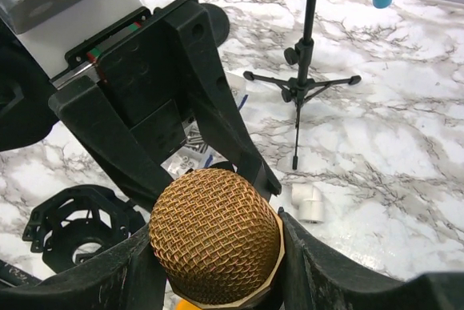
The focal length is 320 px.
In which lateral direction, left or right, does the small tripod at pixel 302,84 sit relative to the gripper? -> right
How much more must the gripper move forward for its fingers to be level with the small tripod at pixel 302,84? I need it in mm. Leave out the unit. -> 323
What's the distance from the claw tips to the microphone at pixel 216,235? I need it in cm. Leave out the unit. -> 3.5
